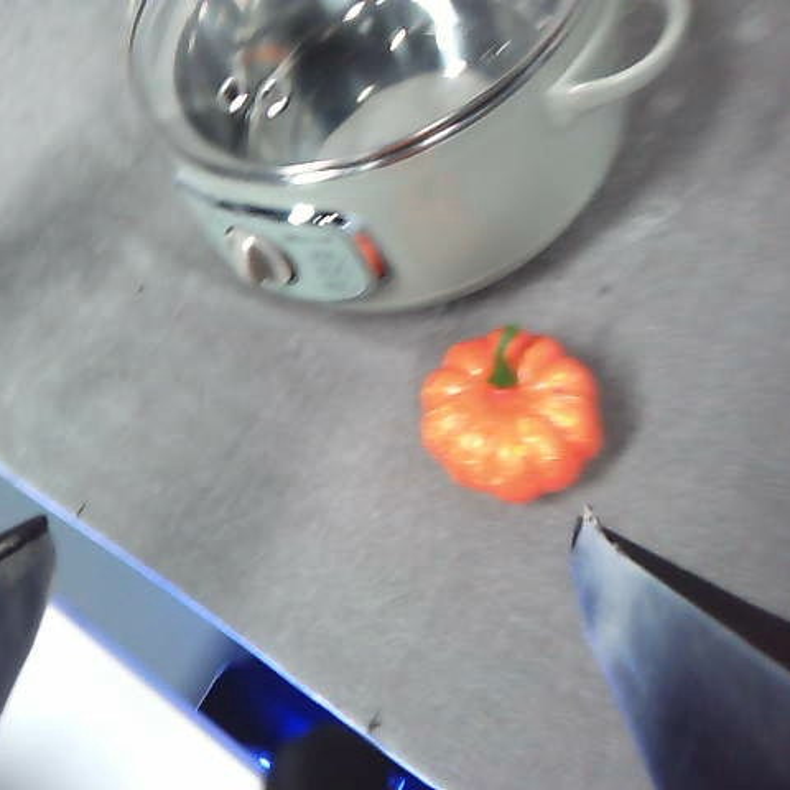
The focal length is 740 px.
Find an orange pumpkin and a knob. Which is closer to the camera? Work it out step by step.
Orange pumpkin: pixel (512, 427), depth ≈ 32.9 cm
Knob: pixel (260, 264), depth ≈ 37.0 cm
Depths: 32.9 < 37.0
Answer: orange pumpkin
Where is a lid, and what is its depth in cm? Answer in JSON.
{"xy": [290, 89], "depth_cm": 48.4}
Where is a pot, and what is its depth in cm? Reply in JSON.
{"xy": [381, 155], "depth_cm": 30.3}
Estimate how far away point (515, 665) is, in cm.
33.4
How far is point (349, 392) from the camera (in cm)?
42.4
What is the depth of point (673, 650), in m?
0.10
